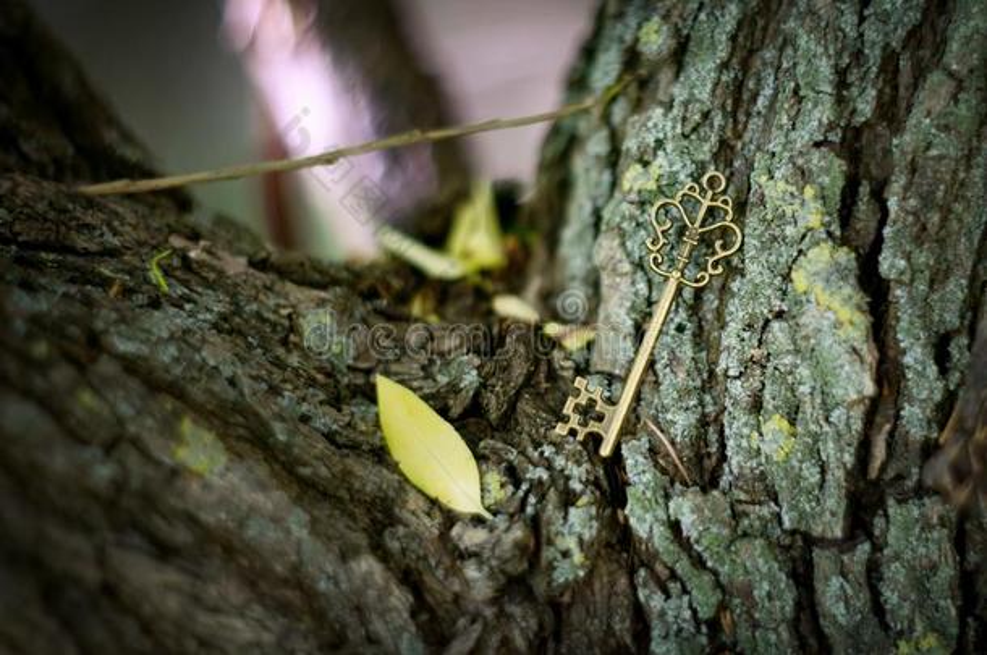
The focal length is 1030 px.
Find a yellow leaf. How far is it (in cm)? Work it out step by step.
Position in the image: (427, 448)
Endpoints: (377, 376), (489, 518)
Apparent size = √((489 - 377)² + (518 - 376)²) = 181 px
Actual size ≈ 4.2 cm
Distance from the camera = focal length × actual size / apparent size = 1030 × 4.2 / 181 = 23.9 cm
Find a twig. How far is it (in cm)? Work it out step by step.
Position in the image: (337, 154)
Endpoints: (84, 193), (623, 81)
Apparent size = √((623 - 84)² + (193 - 81)²) = 551 px
Actual size ≈ 14.4 cm
Distance from the camera = focal length × actual size / apparent size = 1030 × 14.4 / 551 = 26.9 cm
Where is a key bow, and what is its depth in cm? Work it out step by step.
Position in the image: (693, 230)
Endpoints: (673, 277), (719, 173)
Apparent size = √((719 - 673)² + (277 - 173)²) = 114 px
Actual size ≈ 2.8 cm
Distance from the camera = focal length × actual size / apparent size = 1030 × 2.8 / 114 = 25.3 cm
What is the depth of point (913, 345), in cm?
23.8
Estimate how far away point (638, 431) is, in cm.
25.5
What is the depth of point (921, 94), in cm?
24.3
